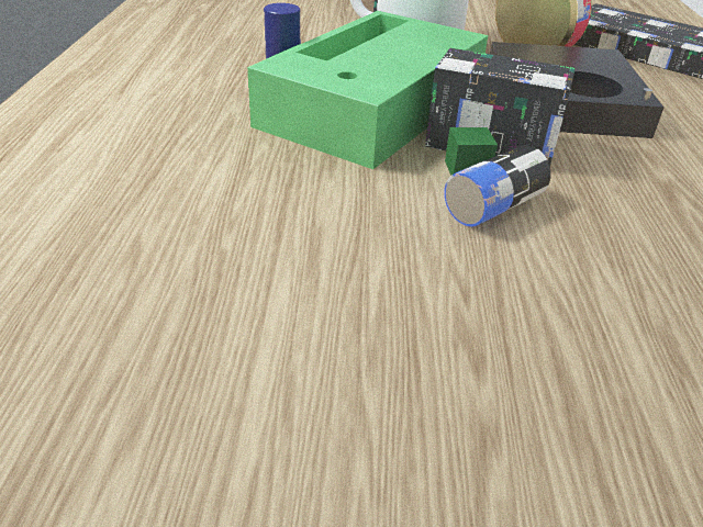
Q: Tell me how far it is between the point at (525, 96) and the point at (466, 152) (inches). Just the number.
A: 2.1
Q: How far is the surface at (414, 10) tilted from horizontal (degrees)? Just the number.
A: 90
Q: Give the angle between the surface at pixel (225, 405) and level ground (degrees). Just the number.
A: 0
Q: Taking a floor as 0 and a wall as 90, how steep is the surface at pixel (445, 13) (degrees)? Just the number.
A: 90
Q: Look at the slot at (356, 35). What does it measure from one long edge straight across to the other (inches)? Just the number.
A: 1.1
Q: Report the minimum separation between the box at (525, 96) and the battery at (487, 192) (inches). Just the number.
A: 1.1
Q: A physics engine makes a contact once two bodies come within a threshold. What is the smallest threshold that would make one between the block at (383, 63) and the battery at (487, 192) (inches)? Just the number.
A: 2.5
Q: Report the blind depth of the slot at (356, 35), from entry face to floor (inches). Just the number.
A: 0.7
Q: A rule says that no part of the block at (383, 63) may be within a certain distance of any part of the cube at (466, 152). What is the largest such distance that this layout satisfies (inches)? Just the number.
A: 1.3
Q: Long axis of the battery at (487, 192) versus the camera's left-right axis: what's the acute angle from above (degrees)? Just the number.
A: 40
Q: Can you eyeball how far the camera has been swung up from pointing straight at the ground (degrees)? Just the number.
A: 53
